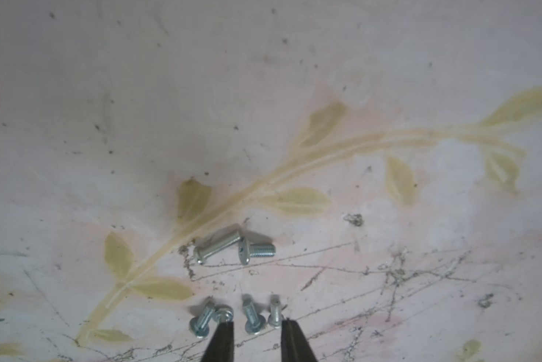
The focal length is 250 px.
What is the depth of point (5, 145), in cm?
8.6
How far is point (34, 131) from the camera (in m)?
0.084
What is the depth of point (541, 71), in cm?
8.5
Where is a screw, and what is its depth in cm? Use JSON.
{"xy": [231, 237], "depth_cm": 11.0}
